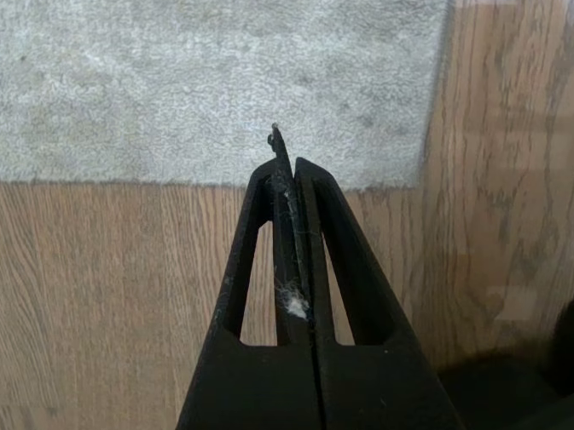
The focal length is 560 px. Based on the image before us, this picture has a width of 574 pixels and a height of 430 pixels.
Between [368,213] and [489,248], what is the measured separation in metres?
0.12

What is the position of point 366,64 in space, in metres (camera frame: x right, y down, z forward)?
(0.062, -0.120, 0.444)

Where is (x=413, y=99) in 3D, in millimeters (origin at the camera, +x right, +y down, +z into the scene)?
(102, -95, 460)

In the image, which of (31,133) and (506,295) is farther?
(506,295)

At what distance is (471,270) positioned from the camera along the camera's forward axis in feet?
1.82

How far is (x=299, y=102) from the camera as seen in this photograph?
1.493ft

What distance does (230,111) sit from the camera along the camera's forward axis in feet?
1.50

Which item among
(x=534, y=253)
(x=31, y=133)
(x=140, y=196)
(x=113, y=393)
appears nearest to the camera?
(x=31, y=133)

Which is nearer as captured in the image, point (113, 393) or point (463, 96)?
point (463, 96)

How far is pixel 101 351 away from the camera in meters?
0.58

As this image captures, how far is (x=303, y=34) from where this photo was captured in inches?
17.08

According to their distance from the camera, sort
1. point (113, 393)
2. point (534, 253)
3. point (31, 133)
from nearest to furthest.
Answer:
point (31, 133), point (534, 253), point (113, 393)

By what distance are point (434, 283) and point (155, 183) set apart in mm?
289

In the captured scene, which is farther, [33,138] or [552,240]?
[552,240]

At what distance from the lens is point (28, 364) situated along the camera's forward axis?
0.59 metres

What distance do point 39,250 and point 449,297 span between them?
0.41 metres

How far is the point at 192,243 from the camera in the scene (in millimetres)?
529

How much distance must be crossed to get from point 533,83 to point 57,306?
49.5 centimetres

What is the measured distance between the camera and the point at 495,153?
1.648 feet

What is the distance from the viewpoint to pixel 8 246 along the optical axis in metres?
0.52

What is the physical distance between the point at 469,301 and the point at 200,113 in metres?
0.33

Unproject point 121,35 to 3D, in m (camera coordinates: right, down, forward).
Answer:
(-0.133, -0.144, 0.430)

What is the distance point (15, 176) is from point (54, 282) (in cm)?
12.0
